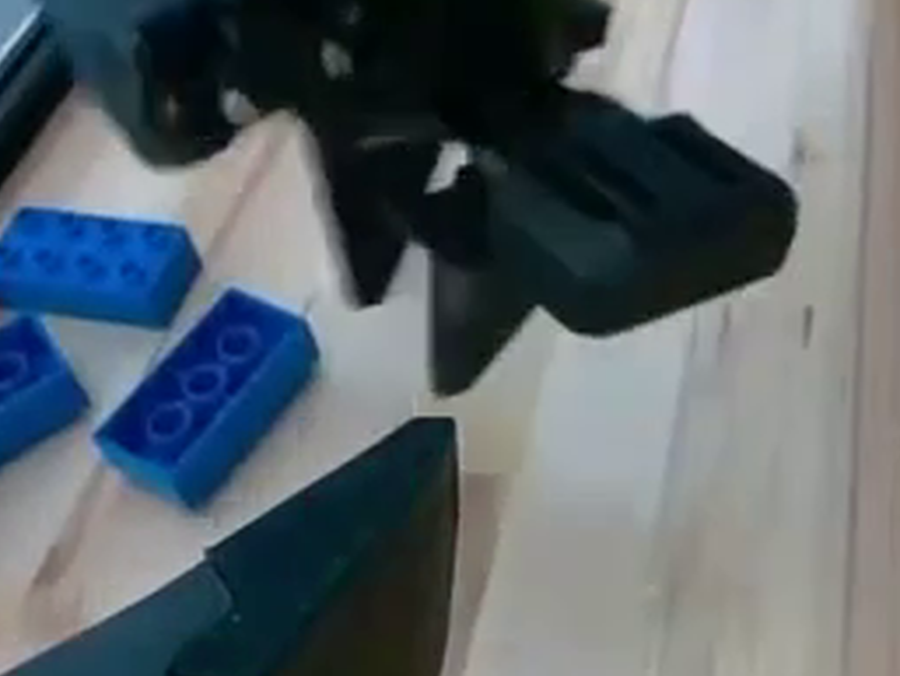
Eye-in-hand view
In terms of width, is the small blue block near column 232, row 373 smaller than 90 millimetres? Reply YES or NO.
YES
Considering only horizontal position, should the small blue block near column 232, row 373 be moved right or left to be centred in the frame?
right
